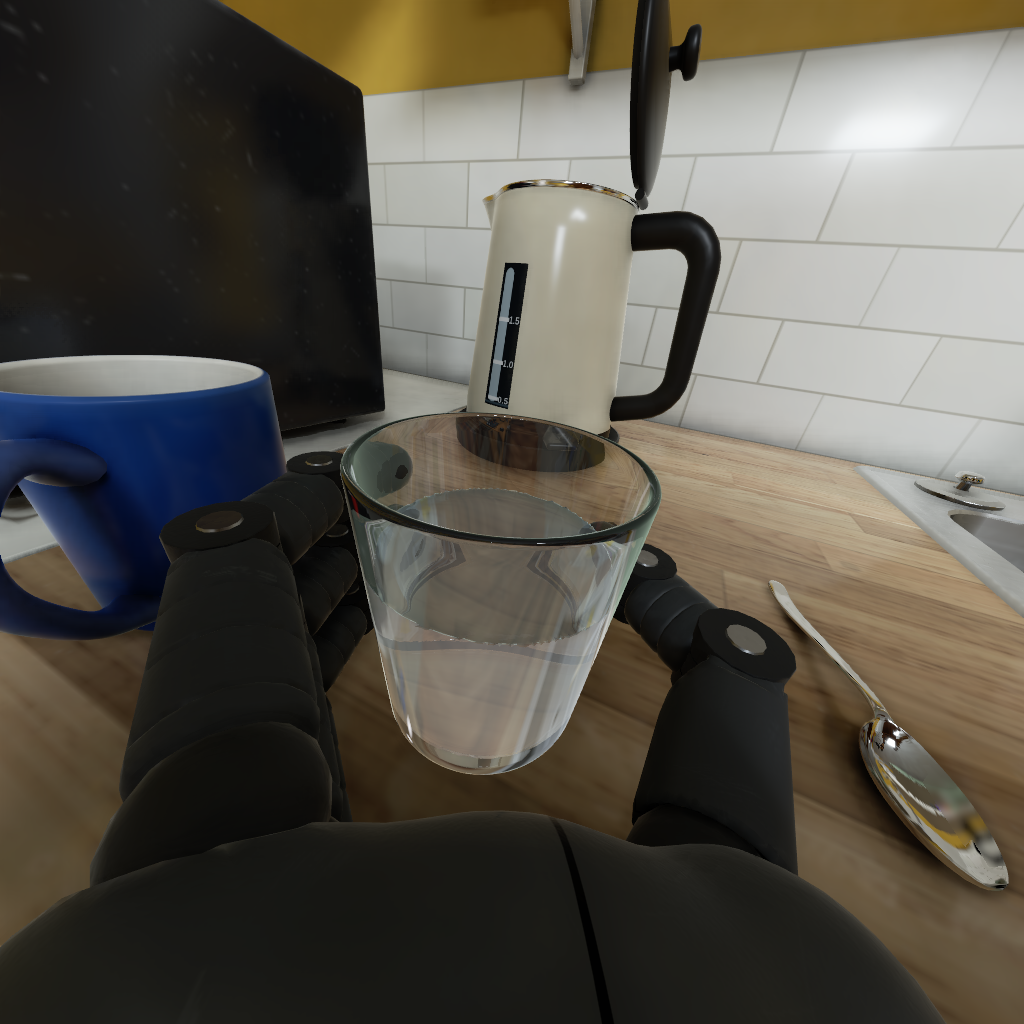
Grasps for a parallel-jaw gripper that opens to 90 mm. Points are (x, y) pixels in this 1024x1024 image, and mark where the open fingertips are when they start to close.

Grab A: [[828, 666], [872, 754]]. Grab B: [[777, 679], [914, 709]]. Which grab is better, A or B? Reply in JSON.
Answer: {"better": "B", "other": "too_narrow"}

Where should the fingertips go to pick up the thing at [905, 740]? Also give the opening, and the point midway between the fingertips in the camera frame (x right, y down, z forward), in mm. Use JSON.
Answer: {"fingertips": [[798, 698], [897, 711]], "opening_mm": 40, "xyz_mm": [137, 79, 146]}

